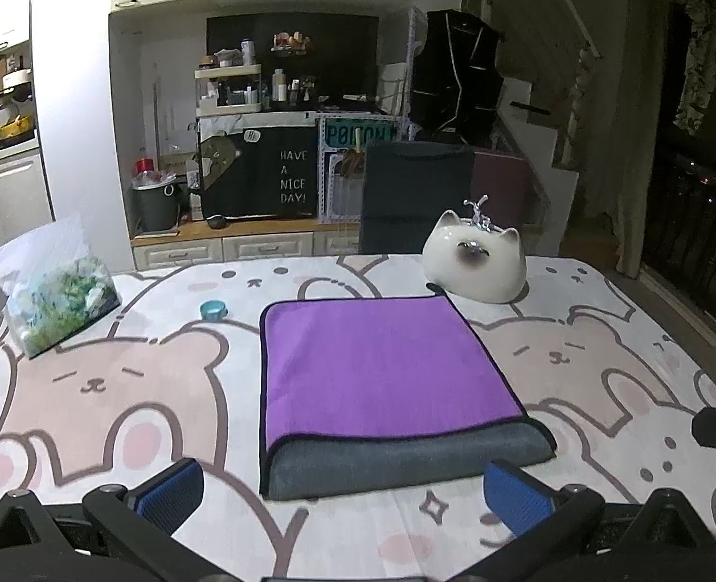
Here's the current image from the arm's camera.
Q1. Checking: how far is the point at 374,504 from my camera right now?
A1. 0.35 metres

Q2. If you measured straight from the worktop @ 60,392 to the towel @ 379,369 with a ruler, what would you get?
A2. 0.41 metres

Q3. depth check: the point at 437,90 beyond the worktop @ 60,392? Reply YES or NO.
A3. YES

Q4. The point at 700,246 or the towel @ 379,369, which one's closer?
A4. the towel @ 379,369

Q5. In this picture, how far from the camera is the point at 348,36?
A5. 2.17 metres

